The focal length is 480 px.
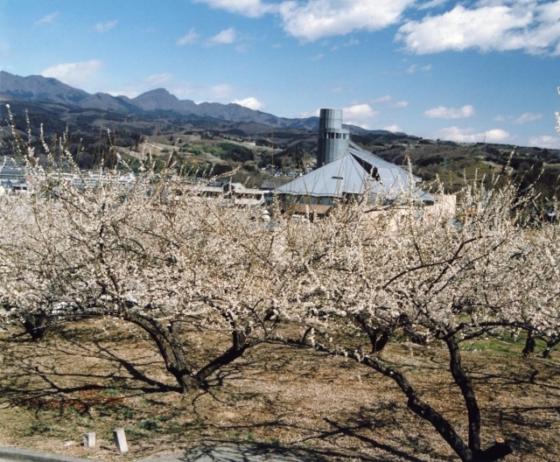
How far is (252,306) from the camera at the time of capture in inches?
257

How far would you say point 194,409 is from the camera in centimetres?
785

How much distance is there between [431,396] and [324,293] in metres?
3.43

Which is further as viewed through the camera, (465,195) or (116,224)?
(465,195)

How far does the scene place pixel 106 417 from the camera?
753 cm

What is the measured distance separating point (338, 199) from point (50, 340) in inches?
311

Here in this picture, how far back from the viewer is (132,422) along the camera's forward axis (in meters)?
7.40

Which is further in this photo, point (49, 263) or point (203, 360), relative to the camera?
point (203, 360)

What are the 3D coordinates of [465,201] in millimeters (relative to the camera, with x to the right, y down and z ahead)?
(3745, -593, 9680)

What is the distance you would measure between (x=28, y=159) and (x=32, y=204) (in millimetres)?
797

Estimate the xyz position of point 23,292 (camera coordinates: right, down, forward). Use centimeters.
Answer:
(-428, 103, 798)

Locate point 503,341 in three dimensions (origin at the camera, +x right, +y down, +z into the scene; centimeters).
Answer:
(628, 311, 1343)

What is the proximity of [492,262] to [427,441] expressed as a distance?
113 inches

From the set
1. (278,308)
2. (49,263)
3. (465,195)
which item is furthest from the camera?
(465,195)

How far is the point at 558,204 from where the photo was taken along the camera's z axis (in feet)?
39.4

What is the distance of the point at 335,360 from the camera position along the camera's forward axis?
10.4 meters

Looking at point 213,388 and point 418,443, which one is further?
point 213,388

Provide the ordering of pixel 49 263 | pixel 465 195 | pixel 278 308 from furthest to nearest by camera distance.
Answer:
pixel 465 195, pixel 49 263, pixel 278 308

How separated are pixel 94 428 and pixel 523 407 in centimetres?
704

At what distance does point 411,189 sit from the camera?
294 inches

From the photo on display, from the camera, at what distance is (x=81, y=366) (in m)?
9.99

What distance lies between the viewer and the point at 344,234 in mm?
7969

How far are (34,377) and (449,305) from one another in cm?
780
